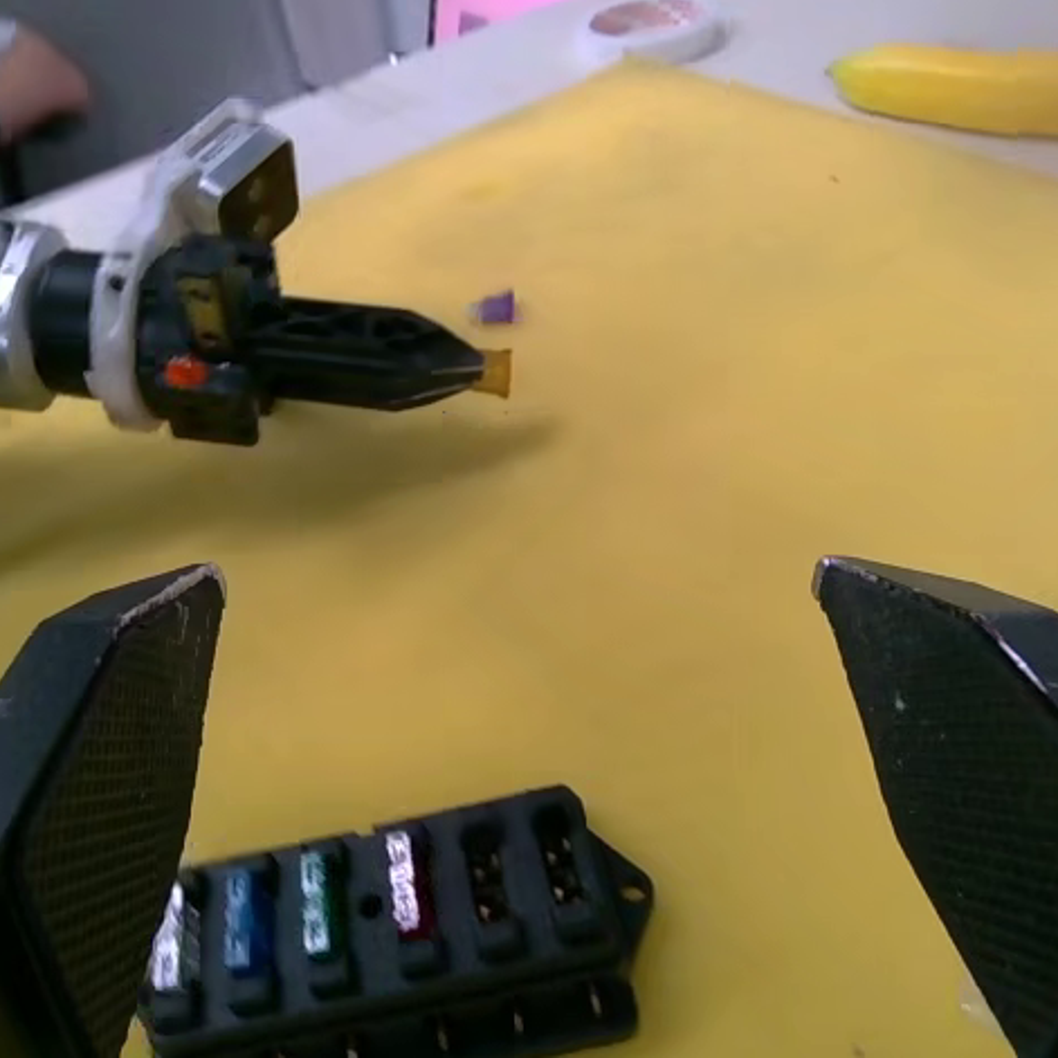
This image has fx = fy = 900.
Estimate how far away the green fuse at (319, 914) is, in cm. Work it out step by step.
Actual span ≈ 2.2 cm
Edges: (314, 851), (324, 961)
Span in pixels = √((324 - 314)² + (961 - 851)²) = 110 px
Depth = focal length × actual span / span in pixels = 900 × 2.2 / 110 = 18.0 cm
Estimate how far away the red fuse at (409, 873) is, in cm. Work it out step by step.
Actual span ≈ 2.1 cm
Edges: (405, 832), (417, 939)
Span in pixels = √((417 - 405)² + (939 - 832)²) = 108 px
Depth = focal length × actual span / span in pixels = 900 × 2.1 / 108 = 17.5 cm
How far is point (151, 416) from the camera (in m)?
0.290
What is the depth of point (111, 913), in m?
0.069
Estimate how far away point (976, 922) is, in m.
0.075
